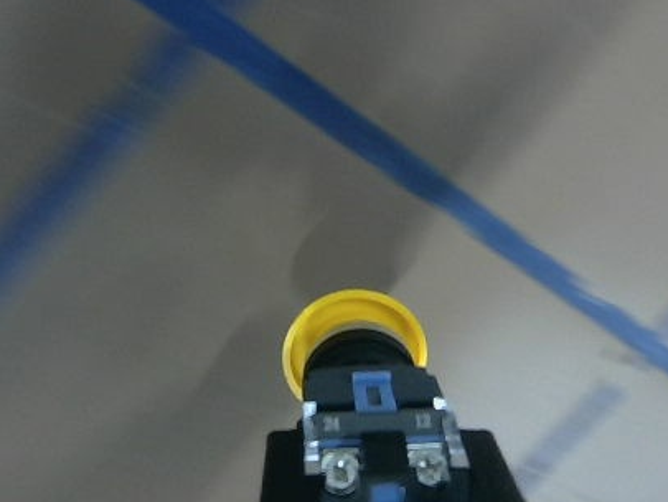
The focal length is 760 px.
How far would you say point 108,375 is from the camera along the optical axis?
0.830ft

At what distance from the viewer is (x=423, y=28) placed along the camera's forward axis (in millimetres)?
226

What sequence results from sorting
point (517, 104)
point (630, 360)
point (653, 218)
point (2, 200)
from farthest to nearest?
point (630, 360)
point (653, 218)
point (517, 104)
point (2, 200)

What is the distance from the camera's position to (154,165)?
0.711 feet

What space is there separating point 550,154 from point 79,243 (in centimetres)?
16.0

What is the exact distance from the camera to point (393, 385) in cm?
16.1

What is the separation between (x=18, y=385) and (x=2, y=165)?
0.078m

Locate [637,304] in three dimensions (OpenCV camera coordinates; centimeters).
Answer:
(11.4, 2.0, 29.2)

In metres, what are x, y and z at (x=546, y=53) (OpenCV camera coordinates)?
(0.069, -0.064, 0.245)

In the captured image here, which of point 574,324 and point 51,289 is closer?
point 51,289

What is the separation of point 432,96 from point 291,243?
6.6cm

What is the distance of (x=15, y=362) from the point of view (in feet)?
0.775

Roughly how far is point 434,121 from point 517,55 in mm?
33

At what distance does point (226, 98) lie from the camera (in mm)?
214

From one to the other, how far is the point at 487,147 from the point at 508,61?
1.21 inches

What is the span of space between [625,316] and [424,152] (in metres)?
0.108

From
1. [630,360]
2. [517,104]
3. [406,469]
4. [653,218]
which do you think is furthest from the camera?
[630,360]

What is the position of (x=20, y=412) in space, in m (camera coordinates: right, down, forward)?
(-0.101, 0.052, 0.248)

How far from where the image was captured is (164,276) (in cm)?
24.0

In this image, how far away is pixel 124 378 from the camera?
25.6 centimetres

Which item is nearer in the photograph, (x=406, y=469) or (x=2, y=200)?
(x=406, y=469)

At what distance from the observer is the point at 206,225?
0.235 metres

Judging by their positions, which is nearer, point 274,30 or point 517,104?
point 274,30
